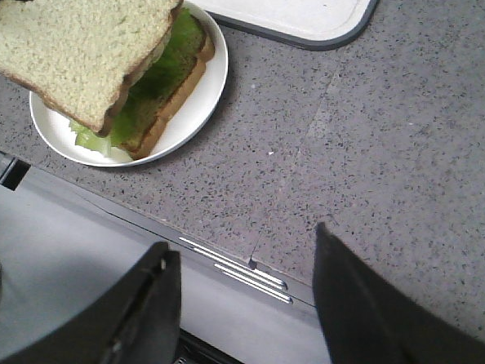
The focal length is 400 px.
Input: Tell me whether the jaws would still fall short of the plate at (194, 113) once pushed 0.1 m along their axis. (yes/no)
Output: yes
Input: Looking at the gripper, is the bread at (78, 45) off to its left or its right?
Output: Left, judging by the image.
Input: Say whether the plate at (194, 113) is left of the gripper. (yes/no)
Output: yes
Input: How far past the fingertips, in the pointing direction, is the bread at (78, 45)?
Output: That'd be 7.9 in.
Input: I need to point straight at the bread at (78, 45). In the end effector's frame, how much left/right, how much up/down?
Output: Shift 4.6 in left and 1.8 in up.
